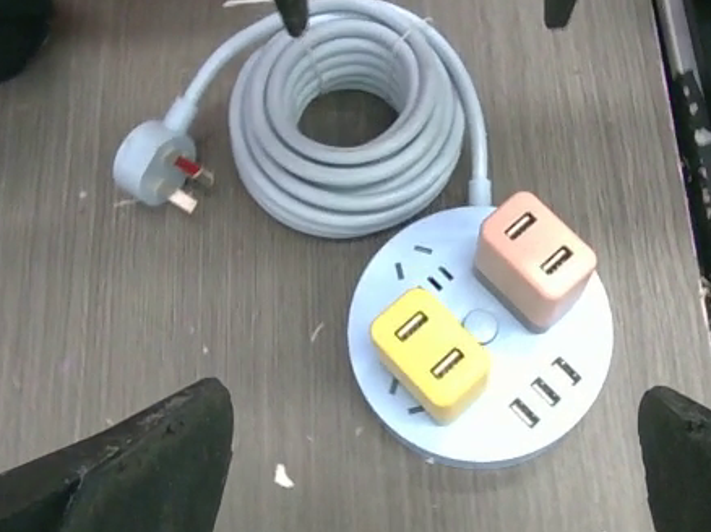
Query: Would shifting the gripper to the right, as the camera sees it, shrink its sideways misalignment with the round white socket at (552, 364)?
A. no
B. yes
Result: B
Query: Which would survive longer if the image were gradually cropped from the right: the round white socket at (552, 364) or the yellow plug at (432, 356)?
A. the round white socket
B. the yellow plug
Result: B
